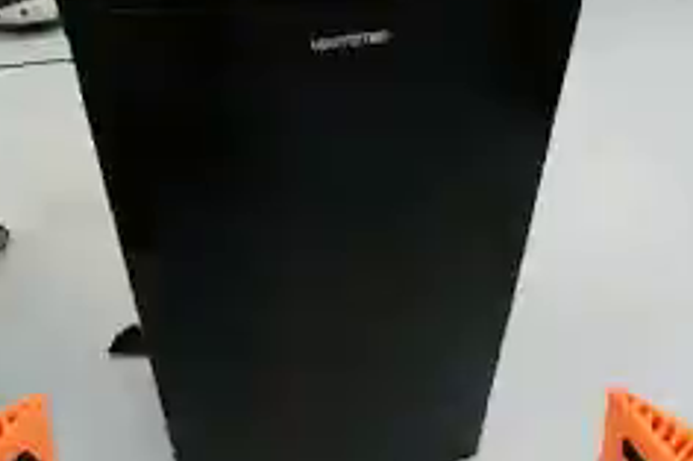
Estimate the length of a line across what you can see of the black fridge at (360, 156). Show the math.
Real size ≈ 44.7 cm
Opposite edges: (112, 215), (555, 110)
Size in pixels = √((555 - 112)² + (215 - 110)²) = 455 px
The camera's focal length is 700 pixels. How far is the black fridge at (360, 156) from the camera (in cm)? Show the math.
Distance from the camera = focal length · real size / size in pixels = 700 · 44.7 / 455 = 68.8 cm
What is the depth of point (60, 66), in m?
2.184
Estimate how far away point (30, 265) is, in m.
1.477
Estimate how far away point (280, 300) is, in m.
0.776
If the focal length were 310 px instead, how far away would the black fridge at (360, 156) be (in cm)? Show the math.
Distance from the camera = focal length · real size / size in pixels = 310 · 44.7 / 455 = 30.5 cm
